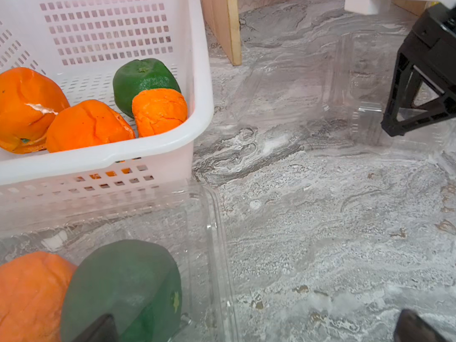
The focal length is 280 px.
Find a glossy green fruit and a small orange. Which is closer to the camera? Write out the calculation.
Glossy green fruit: pixel (127, 281), depth ≈ 15.7 cm
Small orange: pixel (23, 103), depth ≈ 27.3 cm
Depths: 15.7 < 27.3
Closer: glossy green fruit
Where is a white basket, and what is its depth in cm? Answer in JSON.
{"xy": [74, 31], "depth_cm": 40.7}
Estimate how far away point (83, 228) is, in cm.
25.5
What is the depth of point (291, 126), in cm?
34.1
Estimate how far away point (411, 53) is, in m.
0.204
